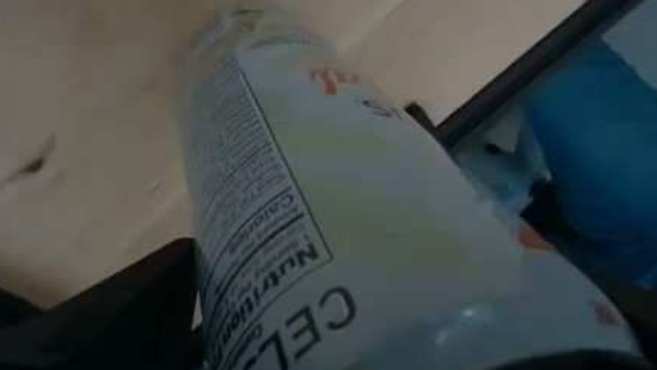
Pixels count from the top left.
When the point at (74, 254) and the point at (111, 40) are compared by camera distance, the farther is the point at (74, 254).
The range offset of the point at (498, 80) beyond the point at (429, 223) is 6.0 in.
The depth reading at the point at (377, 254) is 2.6 in.
